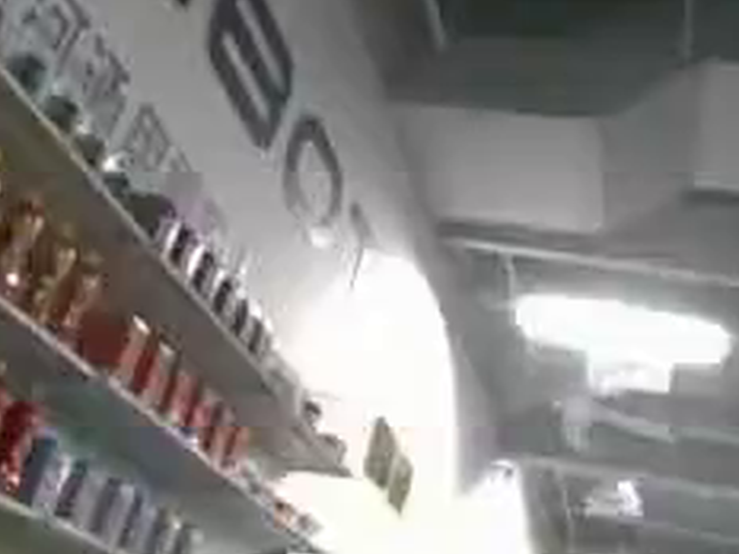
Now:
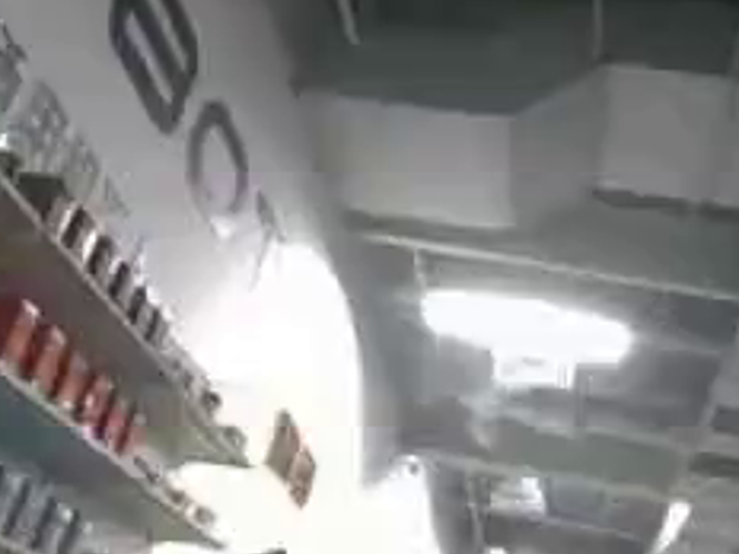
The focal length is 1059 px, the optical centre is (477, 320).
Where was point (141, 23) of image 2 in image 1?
[237, 41]
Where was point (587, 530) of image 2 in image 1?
[684, 534]
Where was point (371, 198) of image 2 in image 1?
[463, 205]
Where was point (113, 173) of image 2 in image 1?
[213, 189]
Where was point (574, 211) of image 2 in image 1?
[668, 212]
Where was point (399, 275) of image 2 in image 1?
[492, 281]
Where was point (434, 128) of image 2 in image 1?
[527, 134]
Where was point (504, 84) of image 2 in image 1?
[596, 87]
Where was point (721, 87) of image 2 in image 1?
out of view
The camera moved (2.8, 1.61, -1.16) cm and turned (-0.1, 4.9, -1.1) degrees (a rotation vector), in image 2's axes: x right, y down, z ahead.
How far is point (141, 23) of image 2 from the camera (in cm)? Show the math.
Same point in image 1: (237, 41)
Lens distortion: small
With the camera's turn undone = (237, 41) rotated by (0.1, -4.9, 1.1) degrees = (145, 27)
Disparity in x = 145 − 141 = 4 px, too small to triangulate
Depth by eye ≈ 333.7 cm
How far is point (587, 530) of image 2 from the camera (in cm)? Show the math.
Same point in image 1: (684, 534)
Lens distortion: small
With the camera's turn undone = (684, 534) rotated by (0.1, -4.9, 1.1) degrees = (587, 532)
Disparity in y = 532 − 530 = 2 px, too small to triangulate
Depth by eye ≈ 874.3 cm
